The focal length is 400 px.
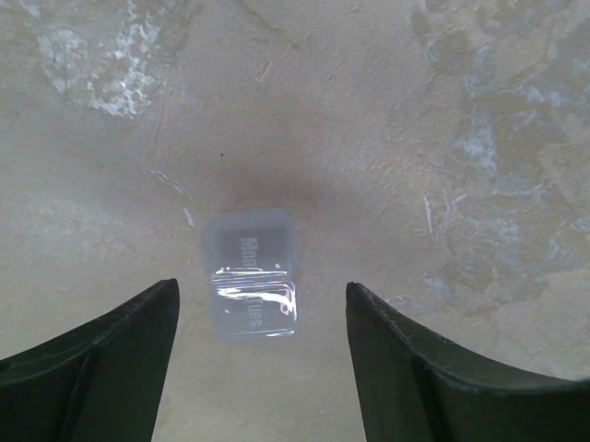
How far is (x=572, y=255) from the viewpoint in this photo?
0.209 m

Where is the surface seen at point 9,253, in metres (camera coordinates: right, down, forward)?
(-0.136, 0.016, 0.183)

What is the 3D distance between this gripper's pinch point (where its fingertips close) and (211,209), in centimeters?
5.5

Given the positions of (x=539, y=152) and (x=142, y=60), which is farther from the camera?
(x=539, y=152)

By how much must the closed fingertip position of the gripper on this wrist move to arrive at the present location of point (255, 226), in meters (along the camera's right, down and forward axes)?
(-0.005, -0.022, 0.035)

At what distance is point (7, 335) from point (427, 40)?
0.804 feet

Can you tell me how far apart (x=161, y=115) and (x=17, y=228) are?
87mm

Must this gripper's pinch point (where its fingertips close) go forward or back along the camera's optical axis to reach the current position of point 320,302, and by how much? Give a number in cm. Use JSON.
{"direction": "forward", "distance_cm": 5.6}

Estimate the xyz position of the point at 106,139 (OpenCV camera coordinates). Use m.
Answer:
(-0.083, -0.036, 0.171)

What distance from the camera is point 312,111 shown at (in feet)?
0.577

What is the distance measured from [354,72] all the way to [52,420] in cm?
16.0

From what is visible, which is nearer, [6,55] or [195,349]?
[6,55]

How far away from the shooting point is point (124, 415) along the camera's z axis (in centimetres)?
9.3

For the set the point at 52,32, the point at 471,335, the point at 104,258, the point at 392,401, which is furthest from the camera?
the point at 471,335

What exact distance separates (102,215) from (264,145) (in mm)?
82

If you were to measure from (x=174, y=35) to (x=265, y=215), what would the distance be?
86mm

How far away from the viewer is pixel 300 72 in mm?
170

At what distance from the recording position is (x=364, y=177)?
187 millimetres

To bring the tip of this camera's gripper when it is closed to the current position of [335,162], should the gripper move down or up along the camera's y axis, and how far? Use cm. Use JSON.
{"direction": "up", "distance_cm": 5.2}

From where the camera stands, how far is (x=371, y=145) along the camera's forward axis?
0.183 m

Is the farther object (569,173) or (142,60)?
(569,173)

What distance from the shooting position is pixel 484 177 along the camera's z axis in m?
0.192

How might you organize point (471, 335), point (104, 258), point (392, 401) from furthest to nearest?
1. point (471, 335)
2. point (104, 258)
3. point (392, 401)

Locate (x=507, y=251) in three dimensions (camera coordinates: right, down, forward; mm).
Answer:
(108, 16, 205)

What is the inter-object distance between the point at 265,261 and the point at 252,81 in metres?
0.079

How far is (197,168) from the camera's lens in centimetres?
17.9

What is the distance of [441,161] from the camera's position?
18.8 cm
